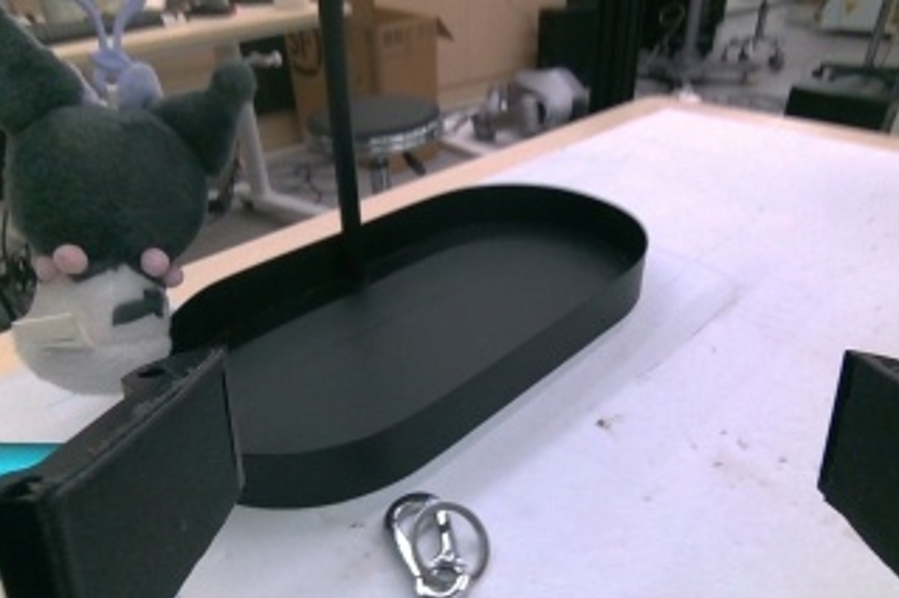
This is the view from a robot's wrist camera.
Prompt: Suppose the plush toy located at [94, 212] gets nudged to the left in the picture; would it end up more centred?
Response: No

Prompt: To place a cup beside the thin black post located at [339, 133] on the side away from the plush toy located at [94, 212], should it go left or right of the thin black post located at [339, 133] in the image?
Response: Right

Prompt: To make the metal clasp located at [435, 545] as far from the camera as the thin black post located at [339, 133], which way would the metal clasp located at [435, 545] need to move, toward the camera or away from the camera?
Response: Away from the camera

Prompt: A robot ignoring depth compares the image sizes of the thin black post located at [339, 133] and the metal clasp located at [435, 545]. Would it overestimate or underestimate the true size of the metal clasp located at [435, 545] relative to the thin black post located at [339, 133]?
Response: Overestimate

